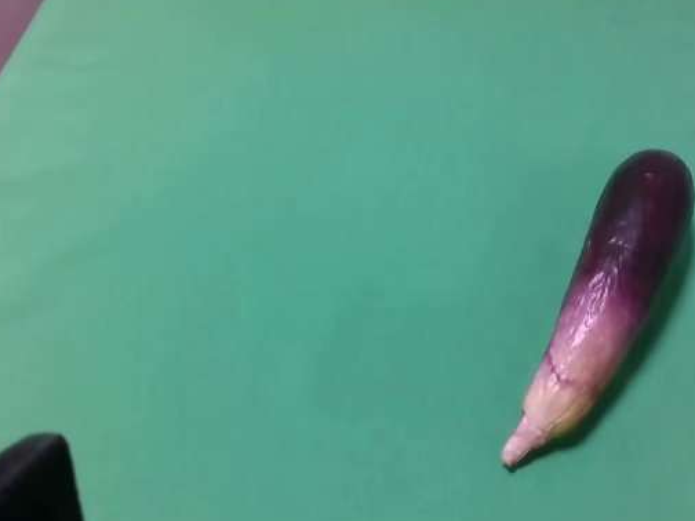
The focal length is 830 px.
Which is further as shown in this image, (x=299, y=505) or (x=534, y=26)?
(x=534, y=26)

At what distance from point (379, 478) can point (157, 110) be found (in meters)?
0.226

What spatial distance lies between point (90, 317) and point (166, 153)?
9.6 cm

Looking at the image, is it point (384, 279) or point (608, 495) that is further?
point (384, 279)

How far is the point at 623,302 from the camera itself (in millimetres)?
350

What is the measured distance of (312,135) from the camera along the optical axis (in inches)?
17.26

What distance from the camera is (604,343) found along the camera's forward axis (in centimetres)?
34.4

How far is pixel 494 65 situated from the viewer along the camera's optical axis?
0.468 meters

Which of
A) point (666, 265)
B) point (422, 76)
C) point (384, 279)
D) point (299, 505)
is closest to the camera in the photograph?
point (299, 505)

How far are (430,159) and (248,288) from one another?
0.387 ft

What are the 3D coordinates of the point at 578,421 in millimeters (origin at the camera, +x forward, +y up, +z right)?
(342, -67, 96)

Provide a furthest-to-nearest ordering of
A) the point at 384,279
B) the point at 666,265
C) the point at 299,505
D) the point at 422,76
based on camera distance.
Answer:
1. the point at 422,76
2. the point at 384,279
3. the point at 666,265
4. the point at 299,505

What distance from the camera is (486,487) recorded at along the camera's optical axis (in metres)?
0.341

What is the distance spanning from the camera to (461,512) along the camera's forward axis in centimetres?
33.6

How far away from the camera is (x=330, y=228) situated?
1.339 ft

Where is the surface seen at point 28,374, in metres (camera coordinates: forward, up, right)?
(0.366, -0.049, -0.136)

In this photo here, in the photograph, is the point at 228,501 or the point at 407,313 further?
the point at 407,313

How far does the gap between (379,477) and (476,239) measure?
0.128 meters

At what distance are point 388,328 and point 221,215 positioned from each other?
3.97 inches

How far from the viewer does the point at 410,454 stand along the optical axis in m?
0.348

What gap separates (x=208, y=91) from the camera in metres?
0.453

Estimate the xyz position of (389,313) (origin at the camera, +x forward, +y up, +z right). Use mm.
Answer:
(383, -24, 19)

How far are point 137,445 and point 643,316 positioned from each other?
0.284 meters
